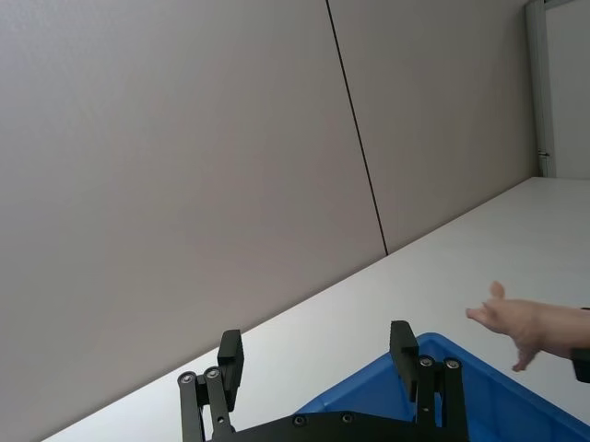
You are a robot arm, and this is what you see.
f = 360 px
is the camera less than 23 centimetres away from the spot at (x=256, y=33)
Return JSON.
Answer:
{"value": false}
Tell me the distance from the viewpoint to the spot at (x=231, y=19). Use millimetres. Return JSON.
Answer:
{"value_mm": 476}
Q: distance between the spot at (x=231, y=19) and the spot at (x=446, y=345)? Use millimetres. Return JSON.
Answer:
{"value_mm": 459}
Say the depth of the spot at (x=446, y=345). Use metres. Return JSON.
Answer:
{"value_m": 0.313}
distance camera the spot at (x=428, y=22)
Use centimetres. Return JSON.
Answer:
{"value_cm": 61.2}
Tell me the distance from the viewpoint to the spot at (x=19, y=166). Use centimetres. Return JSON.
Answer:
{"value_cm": 39.0}
